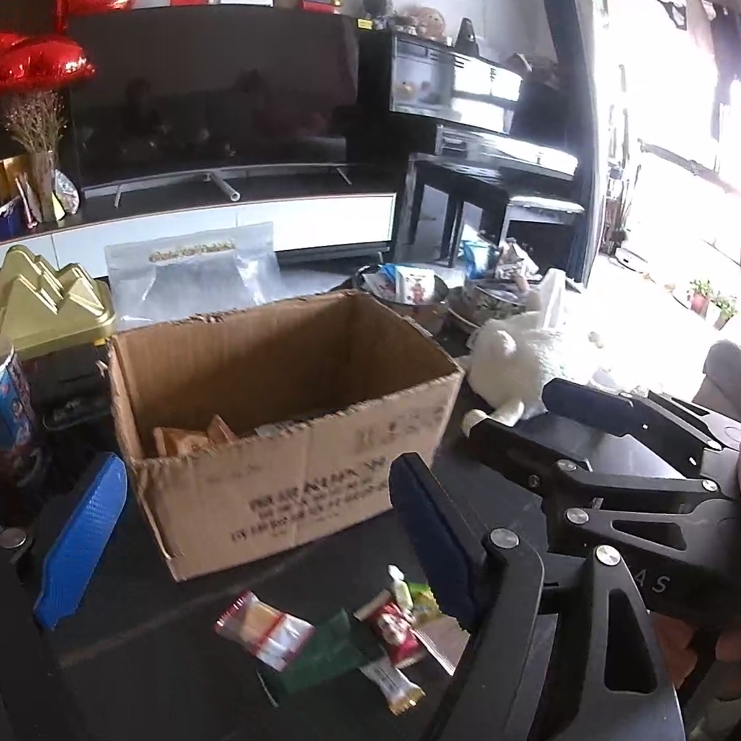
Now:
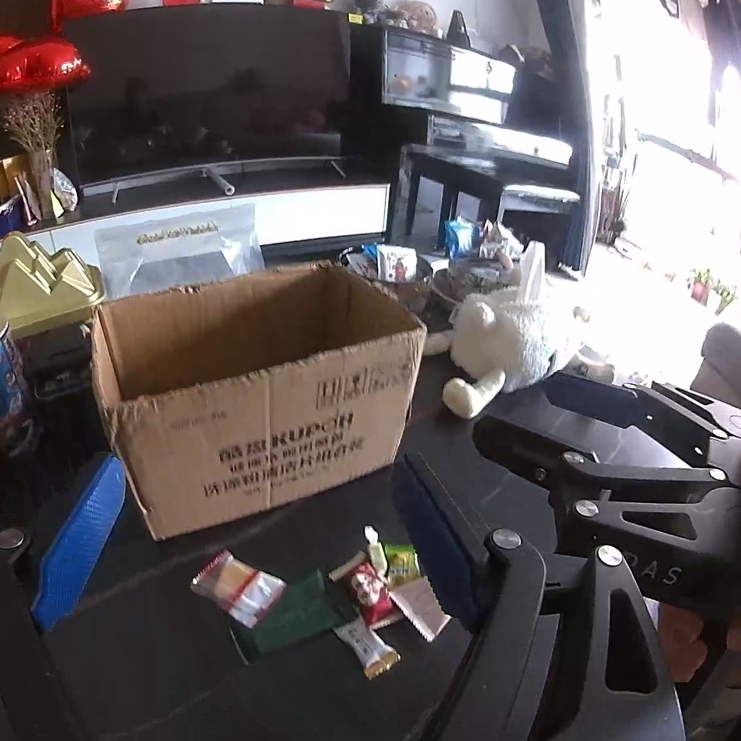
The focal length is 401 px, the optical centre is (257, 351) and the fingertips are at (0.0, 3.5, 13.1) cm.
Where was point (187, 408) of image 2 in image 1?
[223, 463]
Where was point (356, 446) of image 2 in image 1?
[383, 486]
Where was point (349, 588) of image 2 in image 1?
[374, 628]
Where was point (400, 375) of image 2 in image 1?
[434, 418]
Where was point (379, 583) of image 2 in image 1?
[405, 623]
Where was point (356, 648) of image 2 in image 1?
[382, 685]
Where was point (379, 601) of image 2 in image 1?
[405, 640]
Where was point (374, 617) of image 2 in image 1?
[400, 655]
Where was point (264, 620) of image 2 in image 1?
[292, 662]
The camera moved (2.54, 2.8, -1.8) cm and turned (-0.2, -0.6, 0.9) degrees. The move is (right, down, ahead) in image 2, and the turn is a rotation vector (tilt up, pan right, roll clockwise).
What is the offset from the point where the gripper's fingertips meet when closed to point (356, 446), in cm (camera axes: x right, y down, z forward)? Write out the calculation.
Match in image 1: (383, 486)
Lens distortion: too large to triangulate
Estimated depth ≈ 31.6 cm
Right of the camera ≈ 8.1 cm
Down from the camera ≈ 7.8 cm
From the fingertips = (right, down, depth) − fingertips = (8.1, 7.8, 31.6) − (0.0, 3.5, 13.1) = (8.1, 4.3, 18.5) cm
Between the fingers? no
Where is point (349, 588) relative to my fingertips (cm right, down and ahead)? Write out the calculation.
Match in image 1: (374, 628)
Lens distortion: too large to triangulate
Estimated depth ≈ 25.8 cm
Right of the camera ≈ 6.9 cm
Down from the camera ≈ 17.8 cm
From the fingertips = (right, down, depth) − fingertips = (6.9, 17.8, 25.8) − (0.0, 3.5, 13.1) = (6.9, 14.3, 12.7) cm
Between the fingers? no
